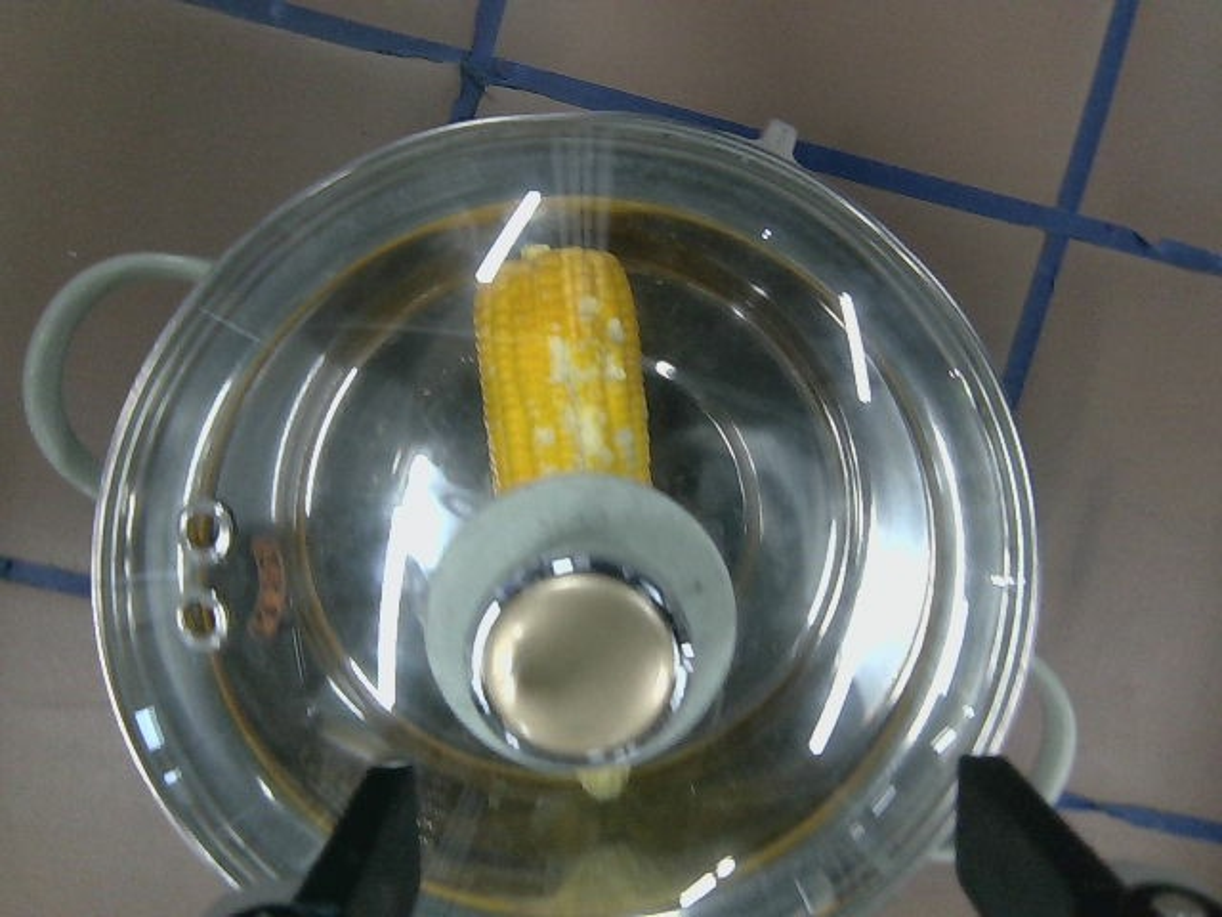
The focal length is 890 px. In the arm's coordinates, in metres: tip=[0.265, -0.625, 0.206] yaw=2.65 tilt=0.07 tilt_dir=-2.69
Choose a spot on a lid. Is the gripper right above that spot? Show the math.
Lid: pixel (298, 478)
Going straight down, the gripper lands at: (675, 759)
Offset right in the picture ≈ -0.107 m
Offset up in the picture ≈ 0.047 m
Picture right, in the arm's axes = (cos(yaw), sin(yaw)) = (cos(2.65), sin(2.65)) = (-0.882, 0.472)
Picture up, in the arm's axes = (-sin(yaw), cos(yaw)) = (-0.472, -0.882)
Move = offset right × picture right + offset up × picture up = -0.107 × (-0.882, 0.472) + 0.047 × (-0.472, -0.882) = (0.072, -0.092) m
New position = tip + move = (0.265, -0.625) + (0.072, -0.092) = (0.337, -0.717) m
Length of the move = √(0.072² + (-0.092)²) = 0.117 m
Lined up (within 0.02 m)? 0.117 ≥ 0.02, so no
